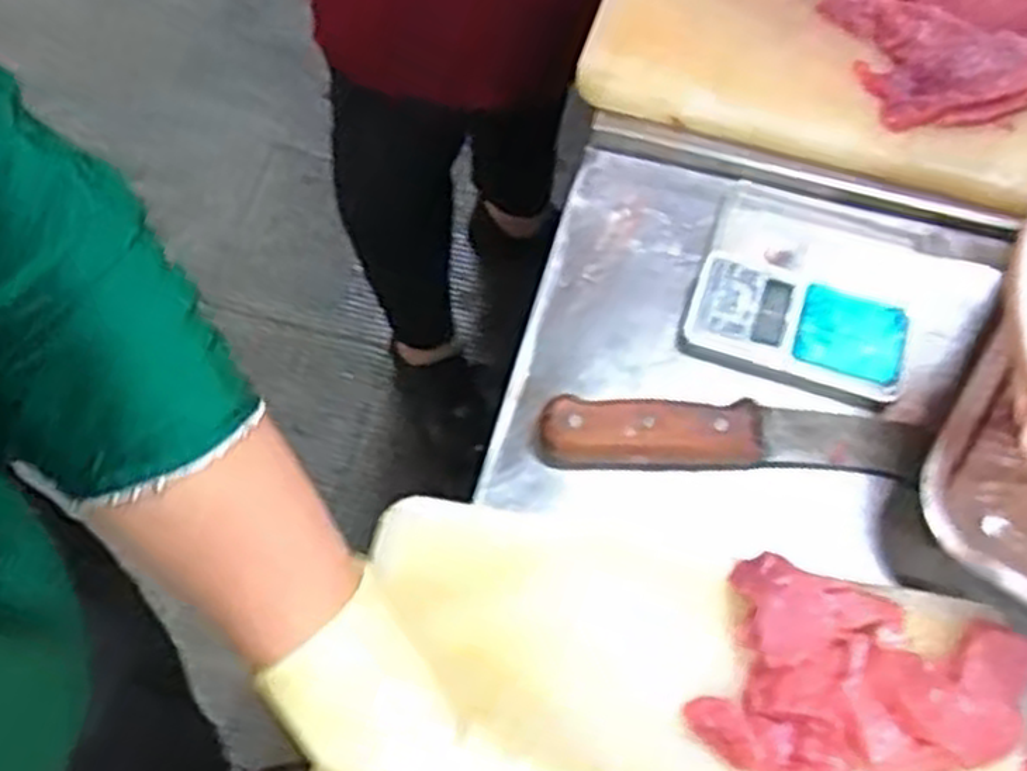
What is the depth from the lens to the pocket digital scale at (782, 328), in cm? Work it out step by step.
Opposite edges: (690, 297), (905, 362)
Physical size parallel to the image plane: about 12.4 cm
Size in the image = sqrt((905 - 690)^2 + (362 - 297)^2) = 225 px
Focal length: about 1030 px
Distance = focal length * physical size / size in the image = 1030 * 12.4 / 225 = 56.8 cm
